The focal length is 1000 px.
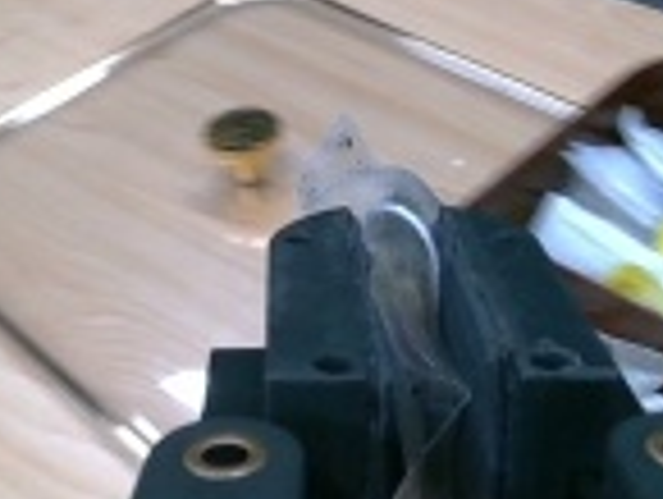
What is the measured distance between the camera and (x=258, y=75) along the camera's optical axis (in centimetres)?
49.4

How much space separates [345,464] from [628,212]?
283 mm

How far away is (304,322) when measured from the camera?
8.3 cm

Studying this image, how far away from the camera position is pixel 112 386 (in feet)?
1.168

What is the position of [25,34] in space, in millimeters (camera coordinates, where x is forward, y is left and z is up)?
(542, 169, 119)

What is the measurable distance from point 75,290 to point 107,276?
14 mm

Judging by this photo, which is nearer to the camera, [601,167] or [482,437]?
[482,437]

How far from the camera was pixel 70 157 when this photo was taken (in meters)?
0.455

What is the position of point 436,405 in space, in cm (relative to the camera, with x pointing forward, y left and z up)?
(9.0, -0.9, -1.4)

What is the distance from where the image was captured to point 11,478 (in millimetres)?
331

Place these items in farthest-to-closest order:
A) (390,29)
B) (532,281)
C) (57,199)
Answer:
(390,29)
(57,199)
(532,281)

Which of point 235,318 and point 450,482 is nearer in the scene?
point 450,482

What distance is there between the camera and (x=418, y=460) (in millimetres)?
92

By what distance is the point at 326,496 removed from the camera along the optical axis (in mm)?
77

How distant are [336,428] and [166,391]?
286 mm

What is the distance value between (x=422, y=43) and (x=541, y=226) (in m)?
0.194

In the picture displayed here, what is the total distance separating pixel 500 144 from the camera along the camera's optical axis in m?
0.439

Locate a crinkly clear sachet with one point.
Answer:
(381,208)
